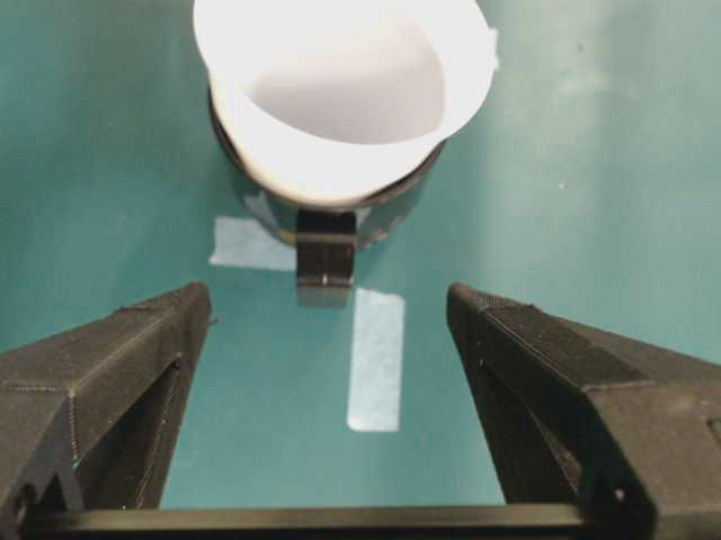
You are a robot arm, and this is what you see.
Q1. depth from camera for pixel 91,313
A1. Depth: 25.7 centimetres.

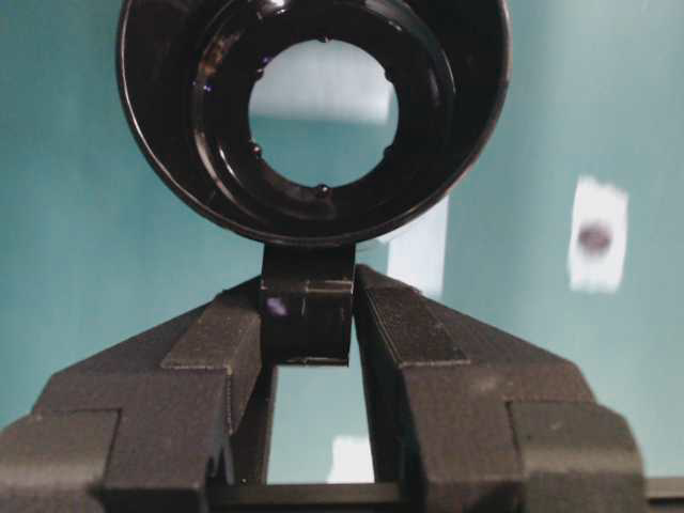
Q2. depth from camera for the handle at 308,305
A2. Depth: 12.5 centimetres.

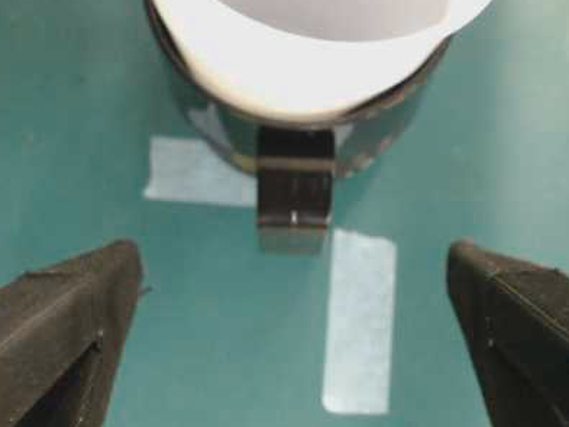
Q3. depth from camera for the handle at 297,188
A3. Depth: 19.9 centimetres.

